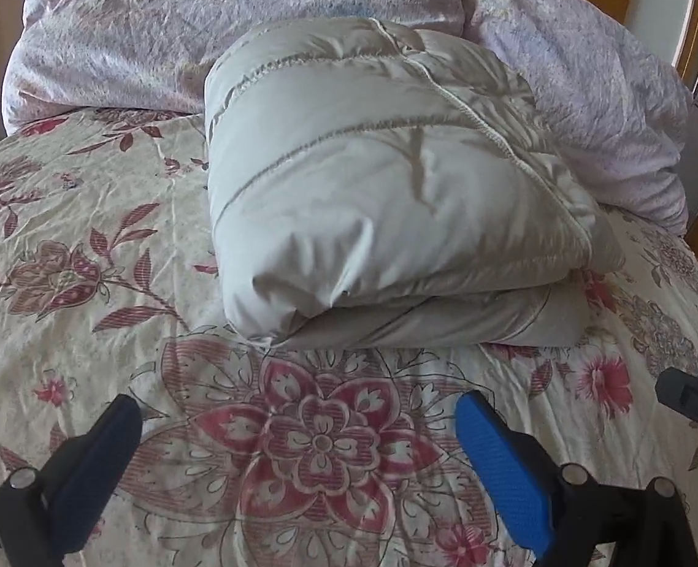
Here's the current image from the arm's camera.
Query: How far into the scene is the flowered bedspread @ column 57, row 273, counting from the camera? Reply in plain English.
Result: Its depth is about 0.200m.
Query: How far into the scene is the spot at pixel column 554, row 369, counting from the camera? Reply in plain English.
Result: Its depth is about 0.233m.
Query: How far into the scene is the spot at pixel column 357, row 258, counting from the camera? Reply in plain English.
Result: Its depth is about 0.150m.
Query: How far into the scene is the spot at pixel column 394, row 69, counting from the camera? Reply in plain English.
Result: Its depth is about 0.224m.
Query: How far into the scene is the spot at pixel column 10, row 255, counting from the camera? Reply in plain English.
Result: Its depth is about 0.195m.
